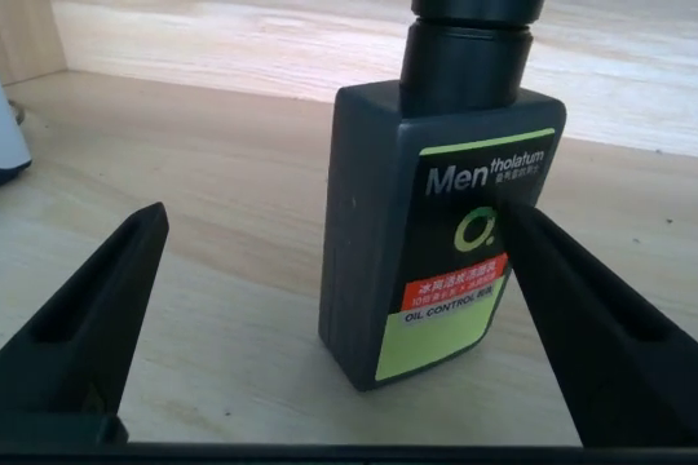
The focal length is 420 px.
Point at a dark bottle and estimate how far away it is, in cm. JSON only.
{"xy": [445, 134], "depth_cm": 10.3}
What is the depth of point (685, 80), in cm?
32.4
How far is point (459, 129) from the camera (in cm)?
10.4
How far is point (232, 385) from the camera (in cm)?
15.3
